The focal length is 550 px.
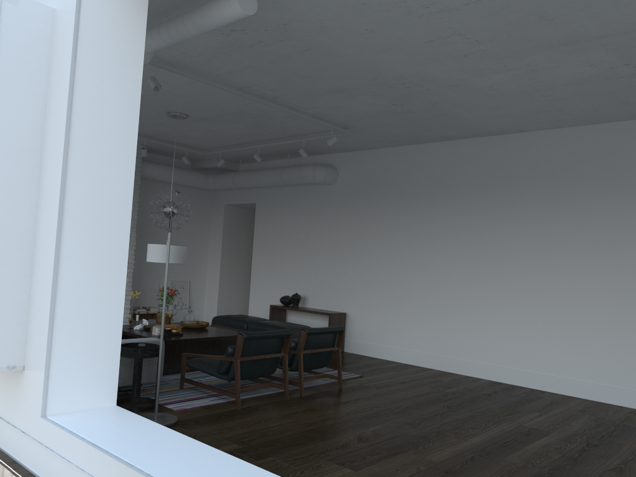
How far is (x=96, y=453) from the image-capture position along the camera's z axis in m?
2.85

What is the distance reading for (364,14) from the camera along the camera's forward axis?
408 centimetres

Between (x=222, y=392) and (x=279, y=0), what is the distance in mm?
3412

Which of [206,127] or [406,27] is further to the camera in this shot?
[206,127]

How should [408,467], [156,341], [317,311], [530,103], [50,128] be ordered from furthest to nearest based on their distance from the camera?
[317,311], [530,103], [156,341], [408,467], [50,128]

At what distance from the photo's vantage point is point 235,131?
807 centimetres

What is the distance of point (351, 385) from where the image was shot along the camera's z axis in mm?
6307

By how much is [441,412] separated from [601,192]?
3243 millimetres

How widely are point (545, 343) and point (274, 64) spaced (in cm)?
459

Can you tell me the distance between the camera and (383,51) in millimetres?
4745

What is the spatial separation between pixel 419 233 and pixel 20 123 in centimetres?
568

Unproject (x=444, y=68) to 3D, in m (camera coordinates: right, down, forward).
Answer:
(1.16, -1.56, 5.04)

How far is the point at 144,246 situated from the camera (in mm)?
10199

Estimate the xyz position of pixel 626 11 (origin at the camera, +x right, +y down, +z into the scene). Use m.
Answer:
(2.12, -1.56, 3.78)

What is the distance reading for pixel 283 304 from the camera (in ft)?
30.8

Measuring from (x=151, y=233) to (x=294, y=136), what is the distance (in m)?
3.76

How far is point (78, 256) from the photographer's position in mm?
2598

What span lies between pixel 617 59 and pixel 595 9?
1028 millimetres

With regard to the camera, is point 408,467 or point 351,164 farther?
point 351,164

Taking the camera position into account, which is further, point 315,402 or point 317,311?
point 317,311

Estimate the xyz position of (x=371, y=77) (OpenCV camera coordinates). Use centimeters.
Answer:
(52, -158, 543)

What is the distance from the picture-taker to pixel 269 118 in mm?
7213

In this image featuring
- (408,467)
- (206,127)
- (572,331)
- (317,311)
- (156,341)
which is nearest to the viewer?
(408,467)
